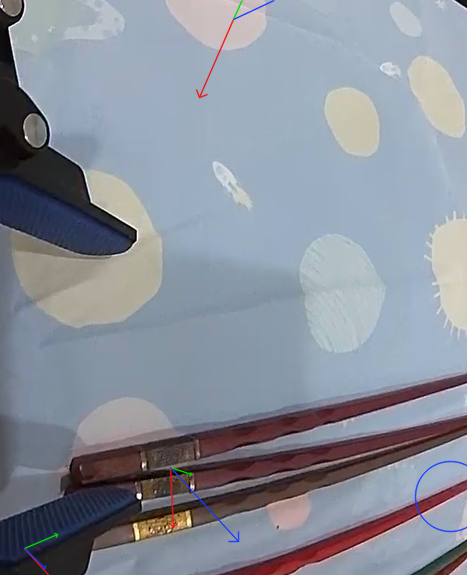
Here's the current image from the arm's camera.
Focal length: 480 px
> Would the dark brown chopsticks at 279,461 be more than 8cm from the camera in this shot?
Yes
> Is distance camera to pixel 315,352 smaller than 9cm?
No
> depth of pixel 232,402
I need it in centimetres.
Roughly 15.8cm
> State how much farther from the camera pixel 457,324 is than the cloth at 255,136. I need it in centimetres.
Roughly 5.7cm
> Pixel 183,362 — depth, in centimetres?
Roughly 14.9cm
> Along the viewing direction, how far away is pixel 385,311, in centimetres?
Roughly 20.3cm
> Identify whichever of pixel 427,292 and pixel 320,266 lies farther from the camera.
Pixel 427,292
